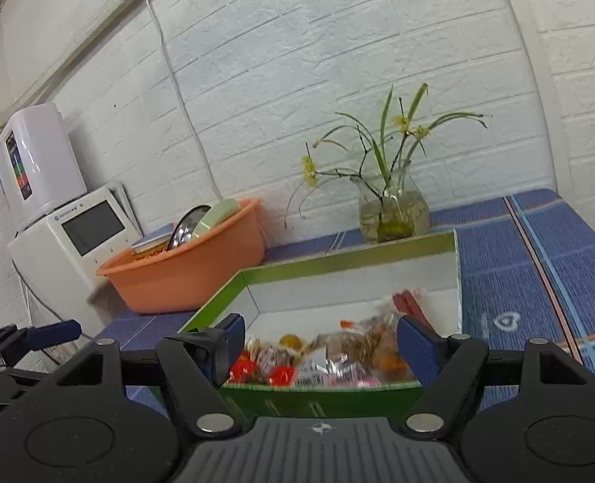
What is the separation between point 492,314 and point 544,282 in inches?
2.87

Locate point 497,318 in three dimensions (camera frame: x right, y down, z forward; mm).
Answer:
(187, 74, 293)

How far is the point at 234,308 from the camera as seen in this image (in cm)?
44.4

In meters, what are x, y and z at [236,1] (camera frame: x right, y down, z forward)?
(-0.126, -0.462, 0.572)

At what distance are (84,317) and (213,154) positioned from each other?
54.0cm

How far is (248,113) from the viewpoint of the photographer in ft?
2.188

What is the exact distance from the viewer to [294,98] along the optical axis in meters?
0.622

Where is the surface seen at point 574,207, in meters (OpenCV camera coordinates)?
(0.497, -0.059, 0.500)

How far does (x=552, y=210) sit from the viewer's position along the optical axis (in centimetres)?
42.6

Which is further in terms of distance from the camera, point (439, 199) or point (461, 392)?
point (439, 199)

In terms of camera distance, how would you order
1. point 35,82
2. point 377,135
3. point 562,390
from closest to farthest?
1. point 562,390
2. point 377,135
3. point 35,82

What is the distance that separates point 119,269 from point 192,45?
0.469m

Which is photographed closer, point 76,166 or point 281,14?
point 281,14

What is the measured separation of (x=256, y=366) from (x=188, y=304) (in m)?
0.291

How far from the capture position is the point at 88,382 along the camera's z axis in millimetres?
73

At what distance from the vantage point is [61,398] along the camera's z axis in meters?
0.056

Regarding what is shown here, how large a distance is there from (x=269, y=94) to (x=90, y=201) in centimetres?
53.9

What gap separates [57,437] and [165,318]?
60.8 centimetres

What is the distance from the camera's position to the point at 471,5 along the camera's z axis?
0.436 metres

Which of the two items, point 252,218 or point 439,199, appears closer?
point 439,199

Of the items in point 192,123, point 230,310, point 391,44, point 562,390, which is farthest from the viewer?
point 192,123

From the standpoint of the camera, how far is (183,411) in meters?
0.059

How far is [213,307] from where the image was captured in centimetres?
41.3
